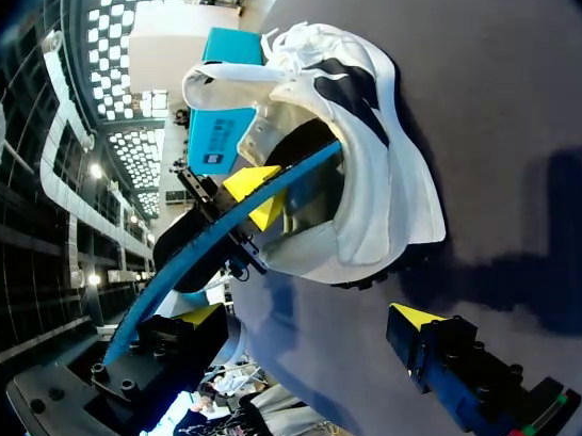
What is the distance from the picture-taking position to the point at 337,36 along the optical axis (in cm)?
16.1

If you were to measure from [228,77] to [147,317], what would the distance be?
142 mm

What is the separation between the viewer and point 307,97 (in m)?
0.12

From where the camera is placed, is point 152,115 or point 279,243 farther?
point 152,115

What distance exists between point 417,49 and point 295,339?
1.480 feet

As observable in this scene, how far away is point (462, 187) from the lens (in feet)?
0.41

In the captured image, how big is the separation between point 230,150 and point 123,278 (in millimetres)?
7812

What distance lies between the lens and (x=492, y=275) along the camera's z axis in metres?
0.10

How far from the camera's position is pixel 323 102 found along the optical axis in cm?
12.2

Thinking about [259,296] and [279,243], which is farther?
[259,296]

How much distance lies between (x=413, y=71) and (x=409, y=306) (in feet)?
0.69

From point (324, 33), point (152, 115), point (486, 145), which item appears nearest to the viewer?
point (486, 145)

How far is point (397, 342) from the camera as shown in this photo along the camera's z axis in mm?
86

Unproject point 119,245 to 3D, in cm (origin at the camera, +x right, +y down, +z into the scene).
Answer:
(-581.6, 86.1, 592.3)

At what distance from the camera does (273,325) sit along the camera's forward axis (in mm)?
455

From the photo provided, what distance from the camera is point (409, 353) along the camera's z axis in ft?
0.23

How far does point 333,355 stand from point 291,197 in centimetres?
24.3

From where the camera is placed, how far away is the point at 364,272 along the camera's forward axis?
0.12 m

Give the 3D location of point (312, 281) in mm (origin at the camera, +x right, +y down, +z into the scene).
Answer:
(30, 90, 306)

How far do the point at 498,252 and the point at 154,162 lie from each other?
7939 mm

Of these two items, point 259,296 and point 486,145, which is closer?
point 486,145

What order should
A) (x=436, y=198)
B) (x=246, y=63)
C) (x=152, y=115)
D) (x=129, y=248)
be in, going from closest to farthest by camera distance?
1. (x=436, y=198)
2. (x=246, y=63)
3. (x=152, y=115)
4. (x=129, y=248)

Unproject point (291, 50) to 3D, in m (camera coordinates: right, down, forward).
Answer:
(-0.003, -0.146, 0.156)
